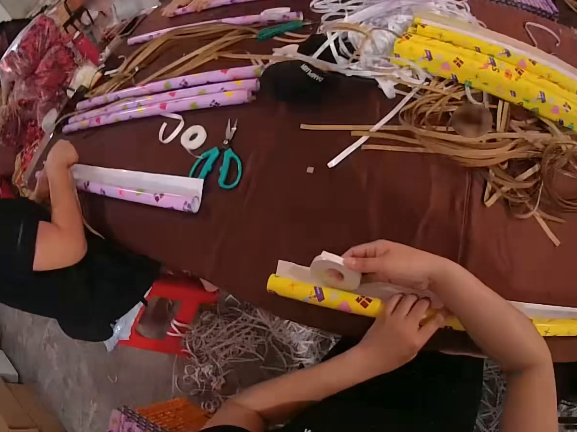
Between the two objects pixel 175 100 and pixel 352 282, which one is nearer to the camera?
pixel 352 282

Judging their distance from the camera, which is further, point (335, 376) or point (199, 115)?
point (199, 115)

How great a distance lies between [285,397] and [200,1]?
116.5cm

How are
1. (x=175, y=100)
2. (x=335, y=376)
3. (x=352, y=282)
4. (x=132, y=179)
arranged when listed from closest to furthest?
(x=335, y=376)
(x=352, y=282)
(x=132, y=179)
(x=175, y=100)

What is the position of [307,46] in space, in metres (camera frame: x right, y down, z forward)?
(0.040, -0.363, 0.563)

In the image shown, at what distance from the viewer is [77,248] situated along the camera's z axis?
0.512 metres

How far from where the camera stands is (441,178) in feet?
1.482

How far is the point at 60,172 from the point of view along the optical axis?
1.773 feet

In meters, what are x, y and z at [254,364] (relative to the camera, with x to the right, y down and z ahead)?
(-0.141, 0.625, 1.124)

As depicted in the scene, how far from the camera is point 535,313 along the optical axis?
30.9 centimetres

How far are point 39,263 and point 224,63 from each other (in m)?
0.636

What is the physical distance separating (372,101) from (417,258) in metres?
0.337

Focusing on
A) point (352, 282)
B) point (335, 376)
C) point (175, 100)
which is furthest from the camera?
point (175, 100)

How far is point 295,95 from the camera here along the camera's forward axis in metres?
0.568

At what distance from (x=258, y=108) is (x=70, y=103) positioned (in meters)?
0.773

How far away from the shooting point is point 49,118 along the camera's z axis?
0.802 meters

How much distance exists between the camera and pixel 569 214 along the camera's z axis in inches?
14.00

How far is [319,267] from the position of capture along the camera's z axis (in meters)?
0.407

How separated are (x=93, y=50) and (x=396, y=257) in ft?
4.218

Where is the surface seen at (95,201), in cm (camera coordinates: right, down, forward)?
(-46.9, -2.6, 61.0)

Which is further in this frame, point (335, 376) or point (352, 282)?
point (352, 282)

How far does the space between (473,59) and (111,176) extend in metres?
0.834

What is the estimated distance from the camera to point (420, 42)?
497mm
